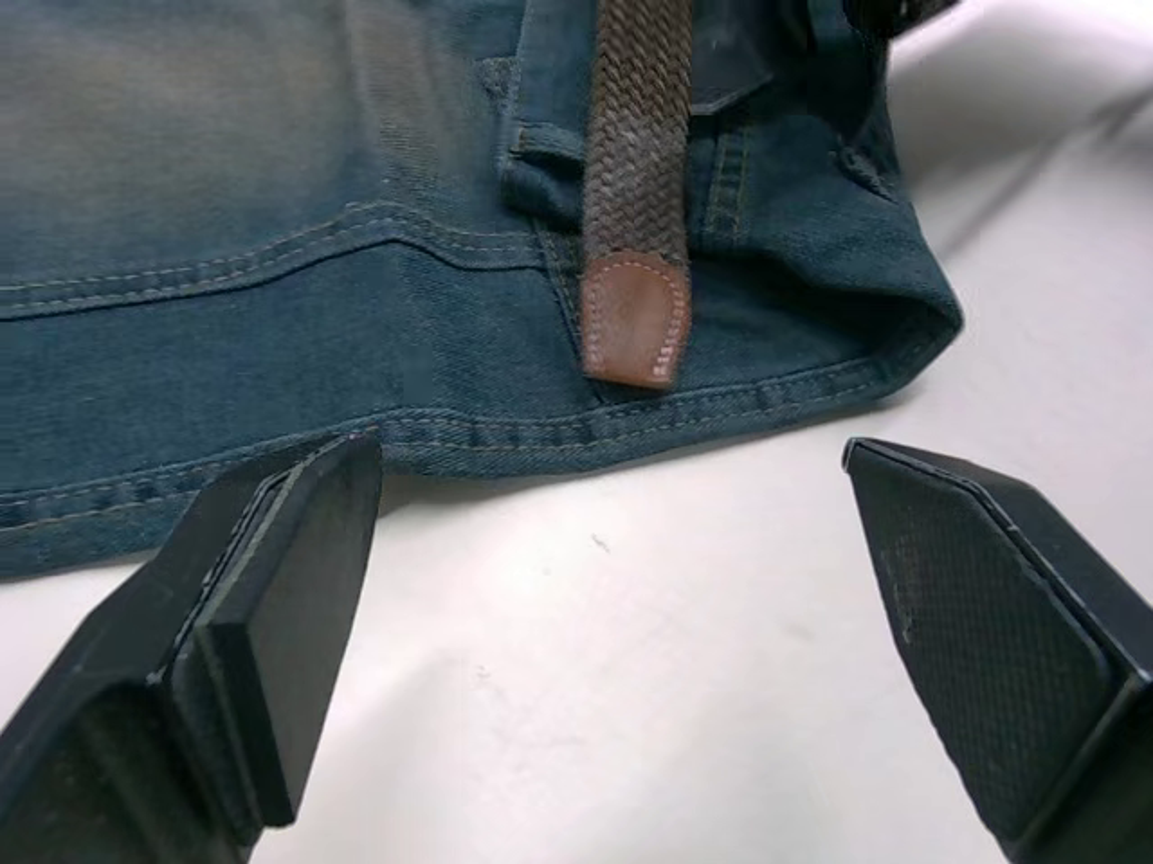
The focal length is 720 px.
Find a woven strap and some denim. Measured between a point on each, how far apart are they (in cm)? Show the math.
Woven strap: at (635, 287), depth ≈ 19.0 cm
Denim: at (290, 224), depth ≈ 20.9 cm
Difference in the image plane ≈ 10.2 cm
Depth difference = 20.9 − 19.0 = 1.9 cm
Straight-line distance = √(difference in the image plane² + depth difference²) = √(10.2² + 1.9²) = 10.4 cm
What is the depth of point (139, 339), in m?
0.19
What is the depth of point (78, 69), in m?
0.23
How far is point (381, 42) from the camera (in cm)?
25.0
